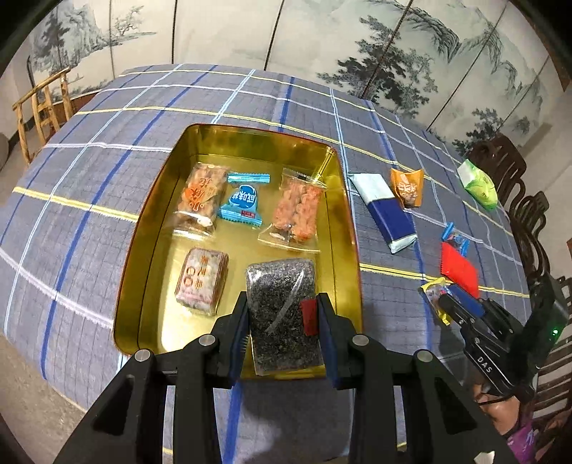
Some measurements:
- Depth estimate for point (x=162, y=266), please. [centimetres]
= 17.8
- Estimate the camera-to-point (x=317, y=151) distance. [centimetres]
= 24.6
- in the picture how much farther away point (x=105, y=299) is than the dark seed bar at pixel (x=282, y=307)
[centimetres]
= 4.6
